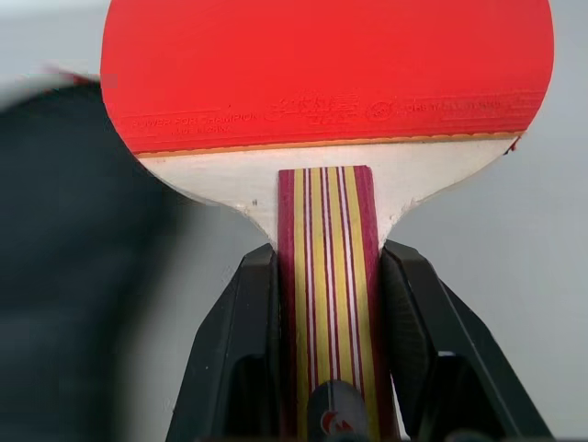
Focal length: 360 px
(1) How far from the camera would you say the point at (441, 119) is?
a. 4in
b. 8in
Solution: a. 4in
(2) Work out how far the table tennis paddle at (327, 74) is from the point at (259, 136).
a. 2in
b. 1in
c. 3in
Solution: b. 1in
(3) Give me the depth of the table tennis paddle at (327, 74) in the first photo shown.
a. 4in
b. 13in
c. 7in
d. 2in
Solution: a. 4in
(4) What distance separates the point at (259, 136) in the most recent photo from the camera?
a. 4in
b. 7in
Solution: a. 4in
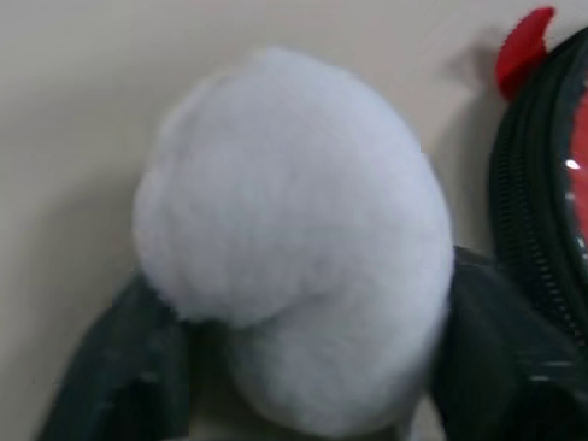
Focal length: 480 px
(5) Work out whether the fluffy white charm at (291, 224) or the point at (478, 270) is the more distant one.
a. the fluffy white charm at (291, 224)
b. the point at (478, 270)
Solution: b. the point at (478, 270)
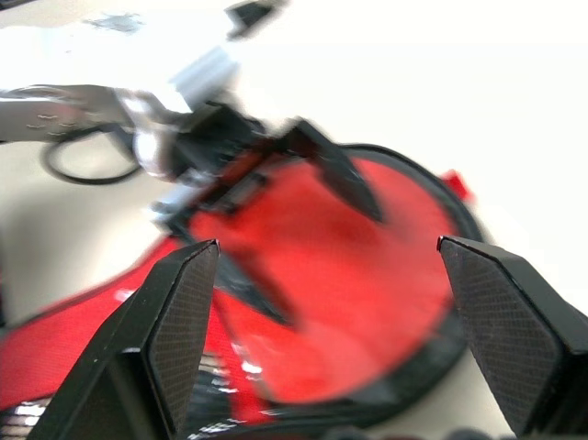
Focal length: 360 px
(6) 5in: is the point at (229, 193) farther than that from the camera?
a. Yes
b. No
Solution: a. Yes
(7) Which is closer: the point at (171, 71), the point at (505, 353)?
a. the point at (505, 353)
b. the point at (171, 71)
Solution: a. the point at (505, 353)
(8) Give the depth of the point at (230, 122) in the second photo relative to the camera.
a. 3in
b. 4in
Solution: a. 3in
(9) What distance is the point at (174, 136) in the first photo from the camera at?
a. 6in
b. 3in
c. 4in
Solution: c. 4in
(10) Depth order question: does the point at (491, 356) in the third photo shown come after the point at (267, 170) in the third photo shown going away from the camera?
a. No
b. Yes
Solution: a. No
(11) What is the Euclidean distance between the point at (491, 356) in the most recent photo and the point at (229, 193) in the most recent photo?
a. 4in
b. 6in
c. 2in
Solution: b. 6in
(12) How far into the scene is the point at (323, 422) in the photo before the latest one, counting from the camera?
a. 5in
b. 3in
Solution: b. 3in
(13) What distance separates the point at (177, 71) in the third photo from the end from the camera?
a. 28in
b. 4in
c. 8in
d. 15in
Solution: b. 4in
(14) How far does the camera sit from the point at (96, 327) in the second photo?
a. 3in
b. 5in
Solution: a. 3in
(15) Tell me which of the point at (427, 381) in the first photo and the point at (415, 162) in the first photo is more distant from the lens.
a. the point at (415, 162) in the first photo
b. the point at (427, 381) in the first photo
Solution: a. the point at (415, 162) in the first photo
